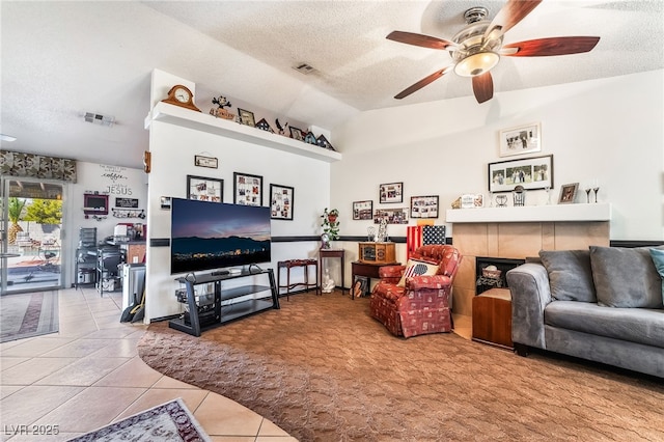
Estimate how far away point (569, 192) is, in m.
3.183
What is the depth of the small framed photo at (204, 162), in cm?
391.6
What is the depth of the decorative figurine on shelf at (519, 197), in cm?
347.6
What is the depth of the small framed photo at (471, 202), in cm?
379.9
